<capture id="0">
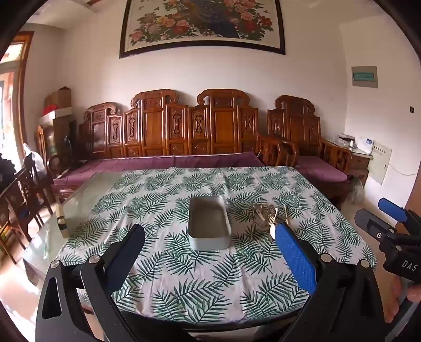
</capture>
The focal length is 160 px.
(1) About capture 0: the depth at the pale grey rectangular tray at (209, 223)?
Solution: Roughly 1.8 ft
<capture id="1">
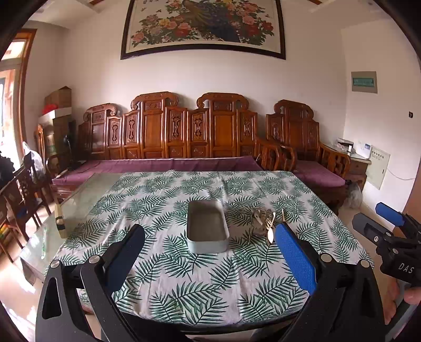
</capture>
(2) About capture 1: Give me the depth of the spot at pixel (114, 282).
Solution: Roughly 0.2 ft
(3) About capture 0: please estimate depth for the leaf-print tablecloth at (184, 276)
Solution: Roughly 1.2 ft
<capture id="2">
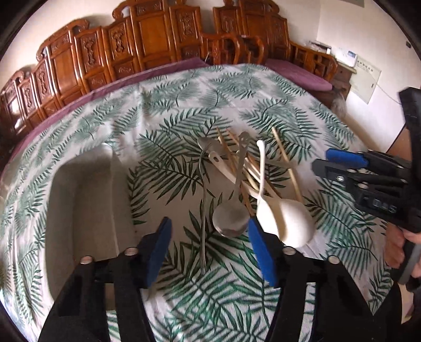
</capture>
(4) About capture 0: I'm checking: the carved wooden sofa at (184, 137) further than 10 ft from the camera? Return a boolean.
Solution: False
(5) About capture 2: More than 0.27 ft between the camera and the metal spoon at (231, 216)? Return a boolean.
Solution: True
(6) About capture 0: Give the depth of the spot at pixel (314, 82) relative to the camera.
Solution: Roughly 4.5 ft
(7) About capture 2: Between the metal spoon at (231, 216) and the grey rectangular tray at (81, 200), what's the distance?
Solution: Roughly 0.7 ft
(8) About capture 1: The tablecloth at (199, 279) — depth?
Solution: Roughly 1.2 ft
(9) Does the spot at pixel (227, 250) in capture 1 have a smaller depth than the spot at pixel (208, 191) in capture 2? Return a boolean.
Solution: False
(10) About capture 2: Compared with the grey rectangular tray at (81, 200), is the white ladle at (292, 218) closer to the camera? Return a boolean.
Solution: True
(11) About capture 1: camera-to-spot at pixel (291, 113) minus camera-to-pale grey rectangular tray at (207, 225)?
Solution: Roughly 3.2 ft
